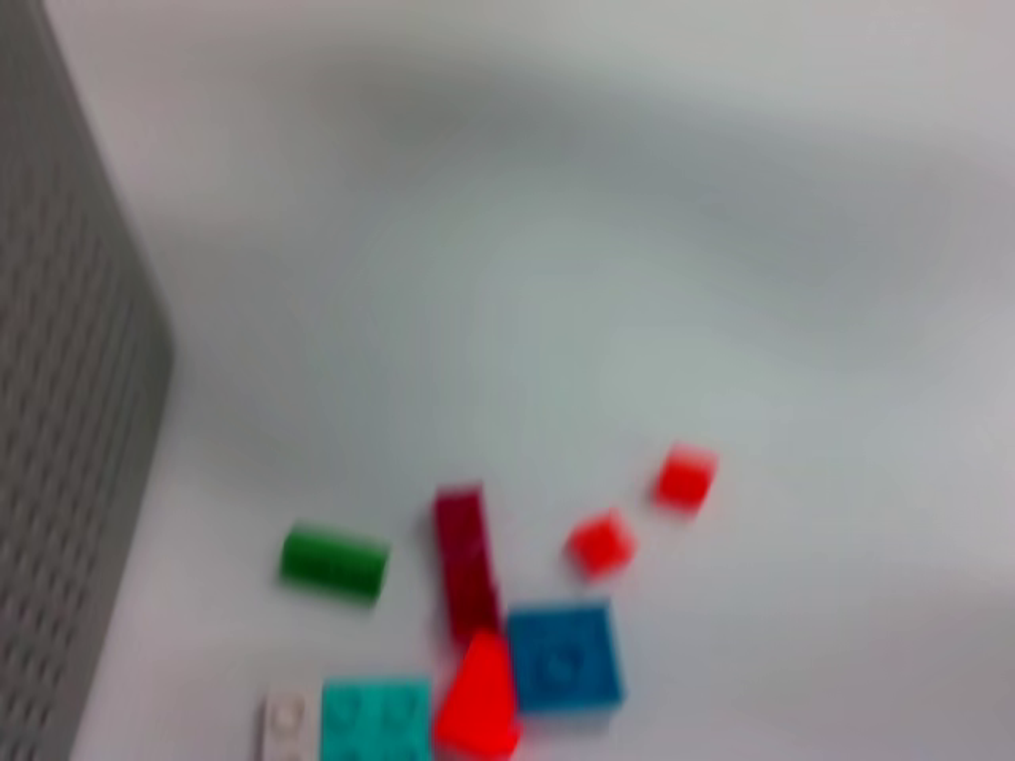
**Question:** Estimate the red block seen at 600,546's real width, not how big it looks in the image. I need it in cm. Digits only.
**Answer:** 1.9

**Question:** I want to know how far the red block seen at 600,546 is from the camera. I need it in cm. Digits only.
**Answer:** 30.4

